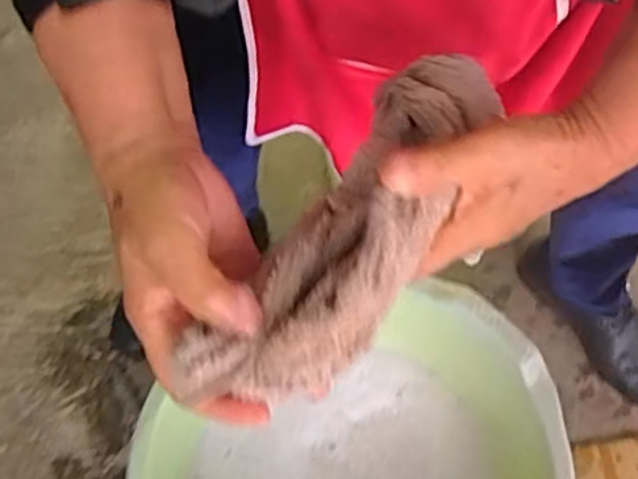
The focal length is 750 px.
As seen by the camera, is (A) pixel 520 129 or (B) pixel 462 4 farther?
(B) pixel 462 4

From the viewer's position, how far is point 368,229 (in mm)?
348

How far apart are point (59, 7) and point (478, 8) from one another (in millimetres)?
308

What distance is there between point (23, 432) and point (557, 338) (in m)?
0.664

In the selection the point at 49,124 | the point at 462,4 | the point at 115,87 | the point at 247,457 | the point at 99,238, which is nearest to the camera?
the point at 115,87

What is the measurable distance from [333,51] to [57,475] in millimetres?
591

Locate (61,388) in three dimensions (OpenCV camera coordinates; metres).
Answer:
(-0.313, 0.181, 0.929)

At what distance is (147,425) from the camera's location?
28.19 inches

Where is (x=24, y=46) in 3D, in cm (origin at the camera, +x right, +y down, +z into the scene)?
(-46.6, -30.5, 121.4)

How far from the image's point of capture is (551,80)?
1.926ft

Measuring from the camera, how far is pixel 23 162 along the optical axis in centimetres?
111.4

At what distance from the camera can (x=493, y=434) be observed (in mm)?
835

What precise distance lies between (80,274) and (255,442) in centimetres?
35.7

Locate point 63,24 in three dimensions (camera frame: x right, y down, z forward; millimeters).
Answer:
(-119, -100, 356)

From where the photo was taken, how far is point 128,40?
36.4cm

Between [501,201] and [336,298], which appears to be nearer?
[336,298]

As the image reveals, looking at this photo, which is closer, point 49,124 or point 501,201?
point 501,201

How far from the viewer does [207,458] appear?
0.806m

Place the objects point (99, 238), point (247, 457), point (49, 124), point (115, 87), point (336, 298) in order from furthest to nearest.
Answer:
point (49, 124) → point (99, 238) → point (247, 457) → point (115, 87) → point (336, 298)

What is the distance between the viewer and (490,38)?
0.561 meters

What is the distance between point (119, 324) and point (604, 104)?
0.724m

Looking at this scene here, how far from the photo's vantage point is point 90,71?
1.174 ft

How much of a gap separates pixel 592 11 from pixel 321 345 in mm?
368
